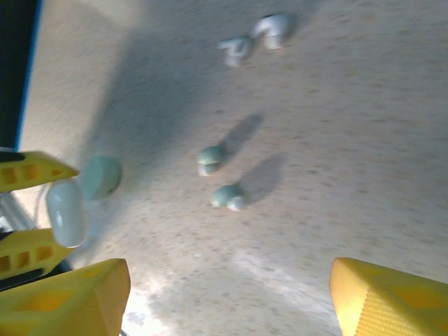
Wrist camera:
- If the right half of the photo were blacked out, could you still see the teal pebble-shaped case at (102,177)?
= yes
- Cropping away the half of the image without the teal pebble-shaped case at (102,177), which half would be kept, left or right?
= left
